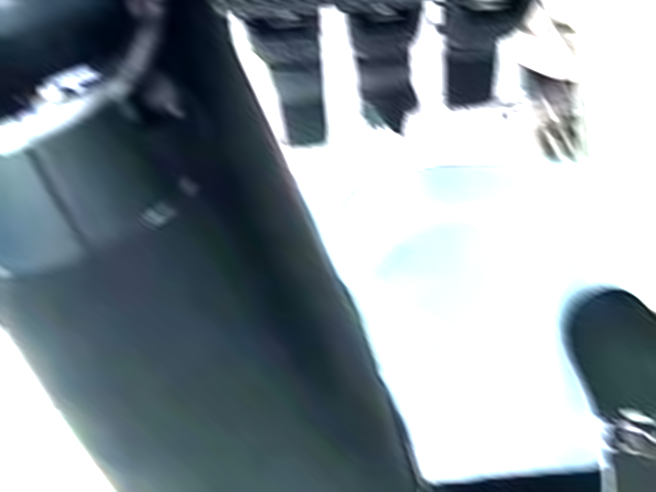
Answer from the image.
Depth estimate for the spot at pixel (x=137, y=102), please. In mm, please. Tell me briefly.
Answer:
That's 61 mm.
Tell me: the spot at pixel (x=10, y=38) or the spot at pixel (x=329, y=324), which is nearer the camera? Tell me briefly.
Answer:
The spot at pixel (x=10, y=38), I think.
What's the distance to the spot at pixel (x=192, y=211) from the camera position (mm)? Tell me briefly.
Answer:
It's 66 mm away.
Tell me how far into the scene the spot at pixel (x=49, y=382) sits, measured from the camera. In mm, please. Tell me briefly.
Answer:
Maybe 73 mm.
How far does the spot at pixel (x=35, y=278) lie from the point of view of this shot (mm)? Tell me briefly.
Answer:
That's 65 mm.
